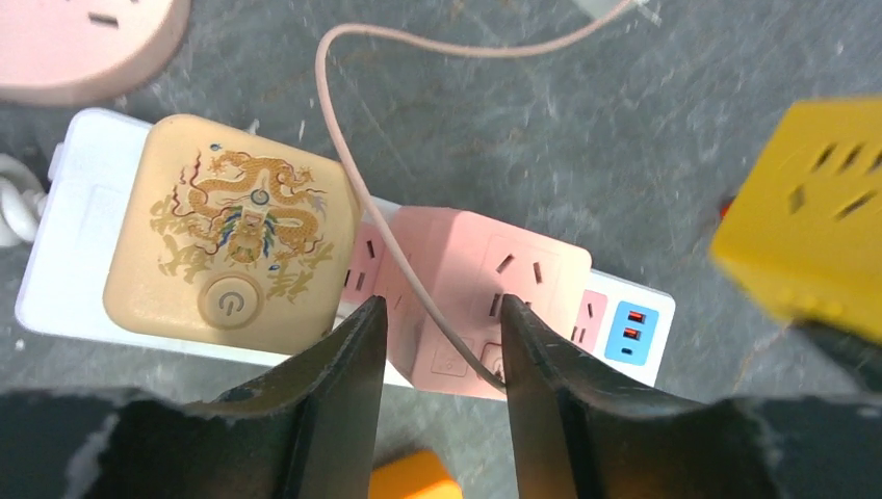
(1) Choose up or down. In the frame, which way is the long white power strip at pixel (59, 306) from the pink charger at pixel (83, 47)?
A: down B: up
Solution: A: down
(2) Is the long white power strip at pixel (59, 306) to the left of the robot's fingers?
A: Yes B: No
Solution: A: Yes
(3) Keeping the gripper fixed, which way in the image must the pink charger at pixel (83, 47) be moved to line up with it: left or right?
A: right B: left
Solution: A: right
